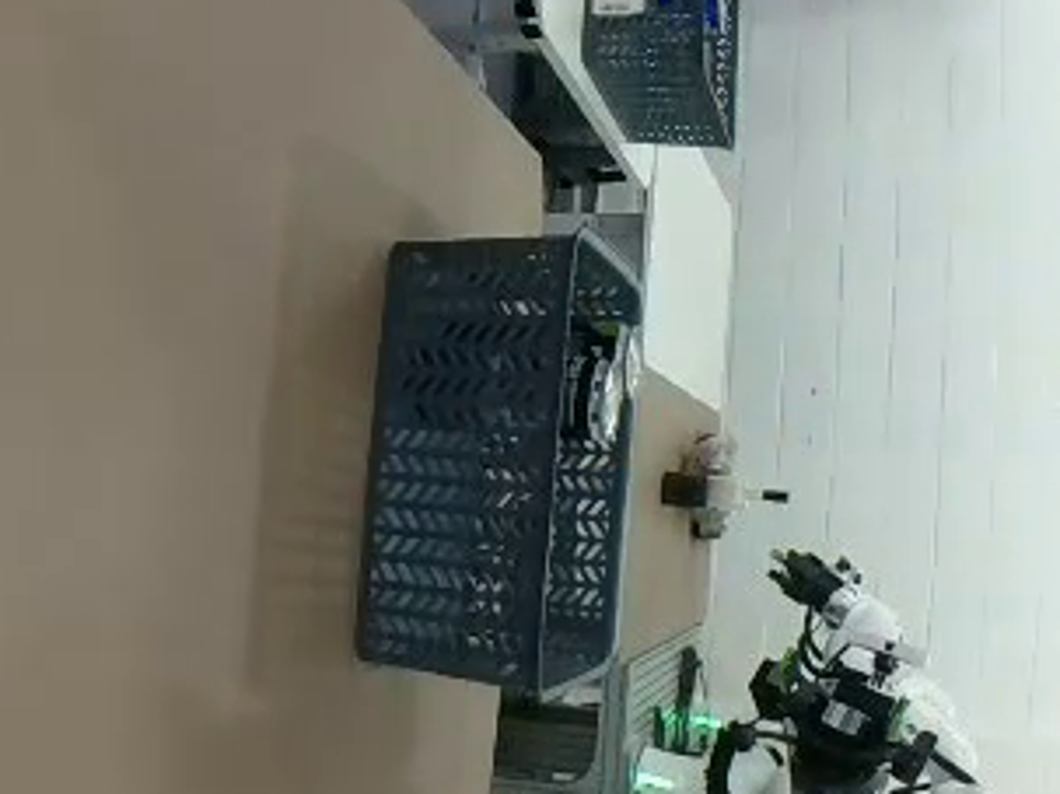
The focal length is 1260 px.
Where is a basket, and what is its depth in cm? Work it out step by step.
Location: (498, 505)
Edges: (482, 679), (517, 244)
Apparent size = √((517 - 482)² + (679 - 244)²) = 436 px
Real size ≈ 27.4 cm
Depth = focal length × real size / apparent size = 1260 × 27.4 / 436 = 79.2 cm
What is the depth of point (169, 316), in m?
0.565
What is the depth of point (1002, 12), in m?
4.486
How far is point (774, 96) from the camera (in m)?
4.708
